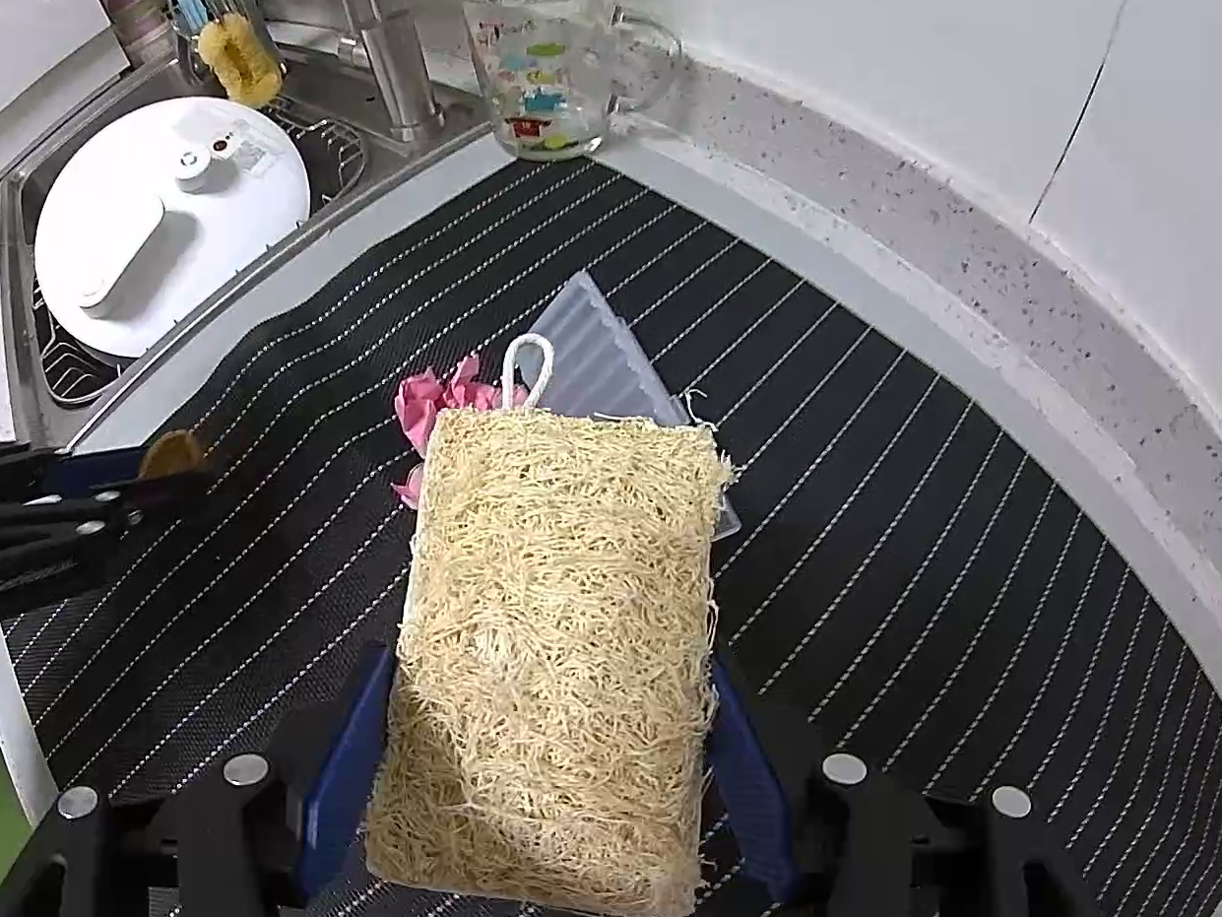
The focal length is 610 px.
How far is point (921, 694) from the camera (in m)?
0.182
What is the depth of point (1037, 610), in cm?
18.5
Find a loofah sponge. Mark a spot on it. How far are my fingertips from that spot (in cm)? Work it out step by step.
Where the fingertips would meet: pixel (543, 670), depth: about 12.9 cm
Loofah sponge: pixel (553, 653), depth: about 10.4 cm
Forward = object depth - fingertip depth = 10.4 - 12.9 = -2.5 cm
Right of the fingertips: about 0.2 cm
Down from the fingertips: about -1.0 cm
Distance = sqrt(forward^2 + right^2 + down^2) = sqrt((-2.5)^2 + 0.2^2 + (-1.0)^2) = 2.7 cm
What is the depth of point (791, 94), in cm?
24.2
